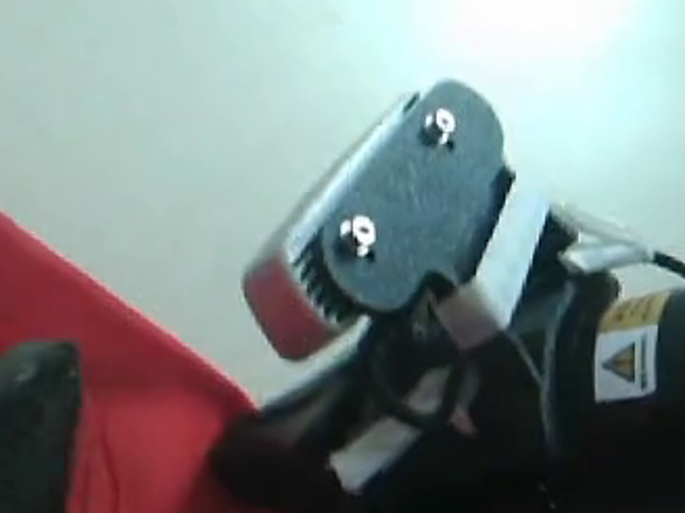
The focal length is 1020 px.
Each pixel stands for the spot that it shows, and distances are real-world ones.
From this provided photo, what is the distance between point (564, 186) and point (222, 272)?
17.5 centimetres

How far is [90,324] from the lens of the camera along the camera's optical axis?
33.2cm

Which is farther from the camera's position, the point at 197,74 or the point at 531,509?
the point at 197,74

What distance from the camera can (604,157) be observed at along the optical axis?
1.609 feet

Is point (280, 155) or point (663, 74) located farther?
point (663, 74)

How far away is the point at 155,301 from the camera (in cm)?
36.8

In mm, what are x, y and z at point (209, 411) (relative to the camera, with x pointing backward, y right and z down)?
(-340, -41, 49)

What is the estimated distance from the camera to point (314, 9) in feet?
1.466

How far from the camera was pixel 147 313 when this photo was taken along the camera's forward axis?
1.199ft

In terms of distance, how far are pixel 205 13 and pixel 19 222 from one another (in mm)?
120

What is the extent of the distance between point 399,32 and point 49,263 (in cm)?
20.4

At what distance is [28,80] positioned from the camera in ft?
1.243

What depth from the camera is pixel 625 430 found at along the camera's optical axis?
0.221 m

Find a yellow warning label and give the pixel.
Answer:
(627, 363)

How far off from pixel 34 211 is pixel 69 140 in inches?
1.22

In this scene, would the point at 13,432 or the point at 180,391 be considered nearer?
the point at 13,432

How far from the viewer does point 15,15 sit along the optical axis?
0.386 metres

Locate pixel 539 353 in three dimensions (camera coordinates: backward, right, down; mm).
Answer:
(-235, 45, 22)
